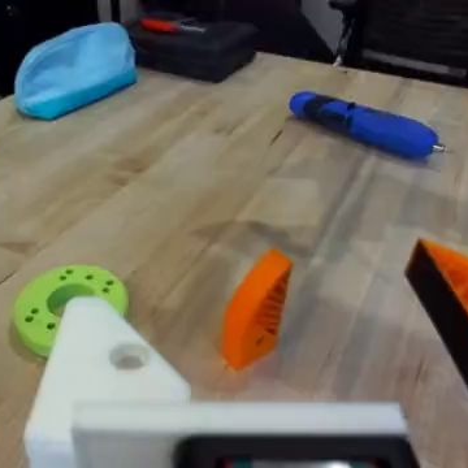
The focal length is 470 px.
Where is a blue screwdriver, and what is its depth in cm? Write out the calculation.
Pixel: (380, 129)
Opposite edges: (361, 140), (372, 110)
Apparent span = sqrt((372 - 361)^2 + (140 - 110)^2) = 32 px
Actual span ≈ 4.0 cm
Distance from the camera = focal length * actual span / apparent span = 470 * 4.0 / 32 = 58.8 cm
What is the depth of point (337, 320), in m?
0.386
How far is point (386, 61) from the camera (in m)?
1.657
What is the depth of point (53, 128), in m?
0.660
